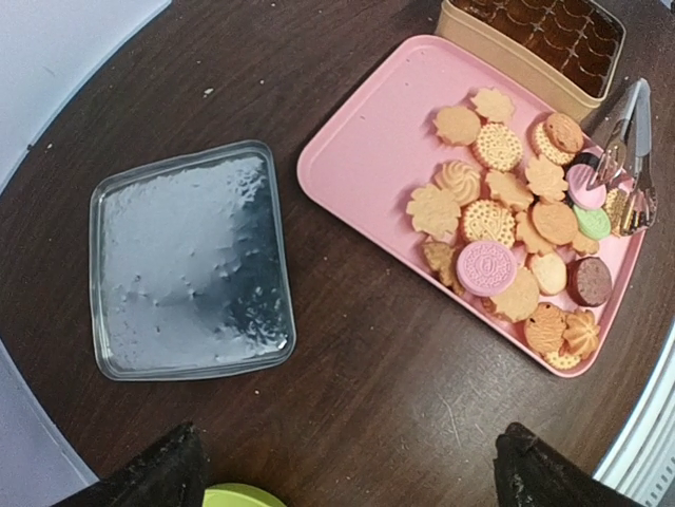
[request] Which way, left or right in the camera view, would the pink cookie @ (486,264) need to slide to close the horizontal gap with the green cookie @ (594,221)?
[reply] right
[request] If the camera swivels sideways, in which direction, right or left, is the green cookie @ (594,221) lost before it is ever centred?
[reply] left
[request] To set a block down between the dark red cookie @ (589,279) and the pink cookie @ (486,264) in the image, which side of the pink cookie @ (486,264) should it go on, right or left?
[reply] right
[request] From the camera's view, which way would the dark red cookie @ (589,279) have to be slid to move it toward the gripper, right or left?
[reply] left
